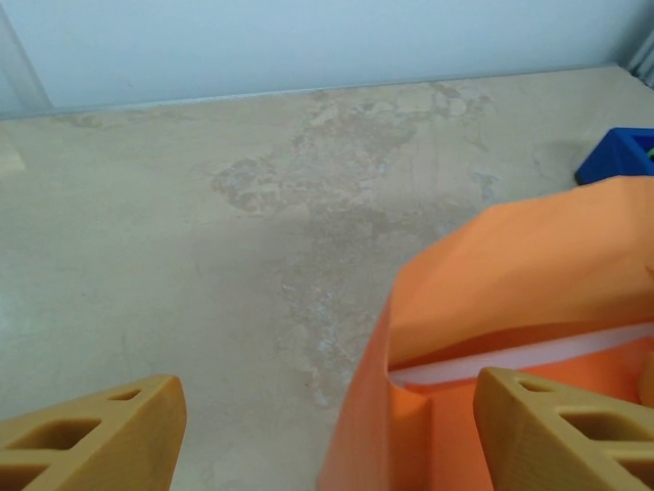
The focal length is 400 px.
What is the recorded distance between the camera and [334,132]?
46.2 centimetres

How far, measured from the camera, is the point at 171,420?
8.7cm

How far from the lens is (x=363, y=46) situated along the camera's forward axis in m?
0.56

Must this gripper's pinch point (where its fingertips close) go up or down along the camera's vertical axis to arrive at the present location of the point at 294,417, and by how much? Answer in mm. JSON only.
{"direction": "down", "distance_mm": 83}

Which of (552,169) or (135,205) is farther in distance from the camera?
(552,169)

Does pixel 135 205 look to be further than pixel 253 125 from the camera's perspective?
No

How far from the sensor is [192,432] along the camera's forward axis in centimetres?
25.5

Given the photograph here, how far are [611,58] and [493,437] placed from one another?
86.7cm

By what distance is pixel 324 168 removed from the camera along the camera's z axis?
0.42 m

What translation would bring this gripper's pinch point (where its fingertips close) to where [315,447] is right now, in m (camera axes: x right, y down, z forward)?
(-0.006, 0.098, 0.162)

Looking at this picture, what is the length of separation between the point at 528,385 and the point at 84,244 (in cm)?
35.5

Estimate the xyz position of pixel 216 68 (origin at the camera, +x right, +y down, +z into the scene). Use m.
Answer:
(-0.141, -0.231, 0.523)

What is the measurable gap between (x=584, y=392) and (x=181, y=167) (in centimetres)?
39.6

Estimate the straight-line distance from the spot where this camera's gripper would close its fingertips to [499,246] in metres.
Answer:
0.07

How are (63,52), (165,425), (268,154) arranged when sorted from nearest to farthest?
(165,425), (268,154), (63,52)

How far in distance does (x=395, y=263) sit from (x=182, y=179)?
22.3 centimetres

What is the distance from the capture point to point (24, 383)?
264 millimetres

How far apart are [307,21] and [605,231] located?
18.93 inches

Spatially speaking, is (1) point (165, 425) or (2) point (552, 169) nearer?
(1) point (165, 425)

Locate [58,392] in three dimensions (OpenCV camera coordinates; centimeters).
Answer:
(-17.6, 9.9, 26.2)

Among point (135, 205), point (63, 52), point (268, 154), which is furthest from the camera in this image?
point (63, 52)

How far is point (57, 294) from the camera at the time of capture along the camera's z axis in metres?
0.31

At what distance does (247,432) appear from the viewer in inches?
10.14

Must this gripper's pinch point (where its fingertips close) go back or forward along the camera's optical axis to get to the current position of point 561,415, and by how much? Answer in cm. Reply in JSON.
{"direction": "back", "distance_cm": 2.5}

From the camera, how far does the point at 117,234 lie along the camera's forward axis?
0.34 meters

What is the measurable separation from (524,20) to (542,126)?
0.21m

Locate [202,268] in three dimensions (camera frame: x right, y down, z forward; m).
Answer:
(-0.100, 0.021, 0.332)
